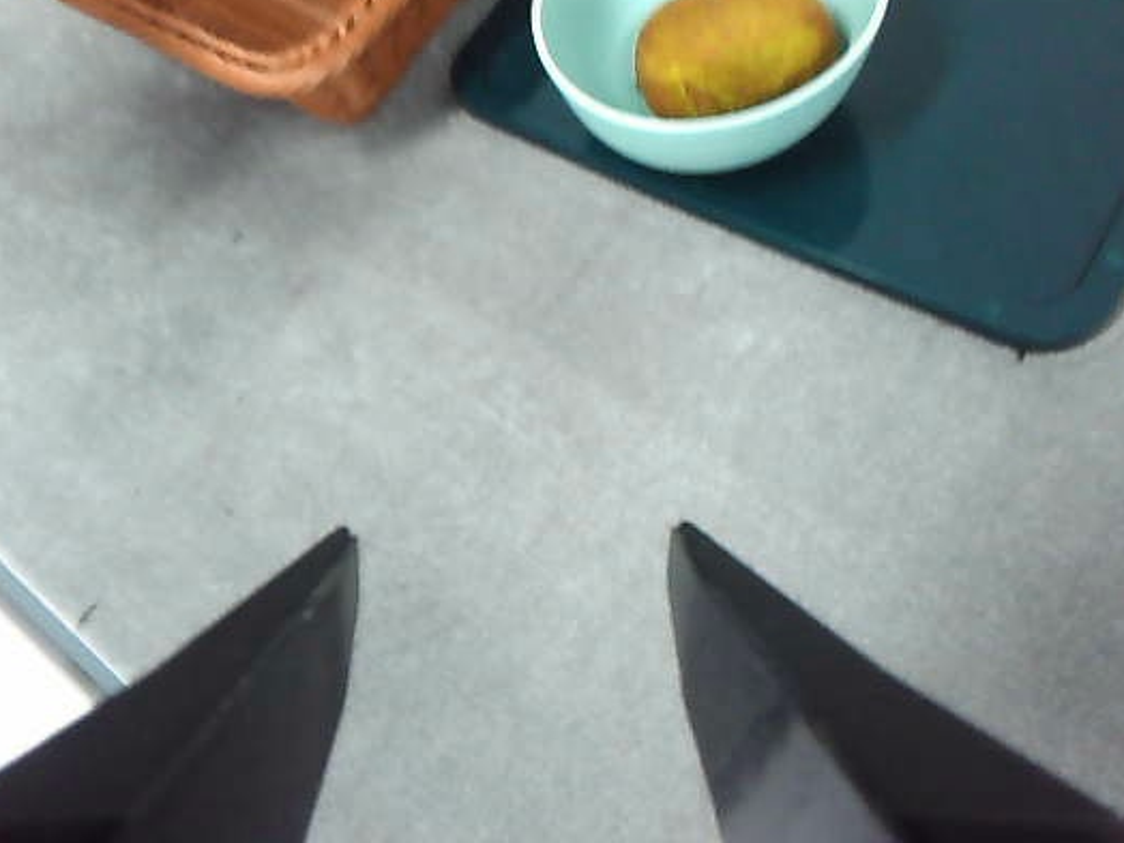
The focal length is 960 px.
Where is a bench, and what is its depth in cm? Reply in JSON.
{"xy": [449, 370], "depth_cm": 35.7}
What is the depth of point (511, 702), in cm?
29.8
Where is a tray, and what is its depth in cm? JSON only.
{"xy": [1007, 179], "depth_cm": 33.5}
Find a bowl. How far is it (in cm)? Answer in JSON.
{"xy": [706, 138], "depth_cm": 31.9}
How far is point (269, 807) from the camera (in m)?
0.091
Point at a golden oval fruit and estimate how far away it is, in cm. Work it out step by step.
Pixel: (738, 43)
Edges: (637, 74), (829, 15)
Apparent size = √((829 − 637)² + (74 − 15)²) = 201 px
Actual size ≈ 6.8 cm
Distance from the camera = focal length × actual size ÷ apparent size = 960 × 6.8 ÷ 201 = 32.5 cm
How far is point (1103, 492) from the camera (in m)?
0.286
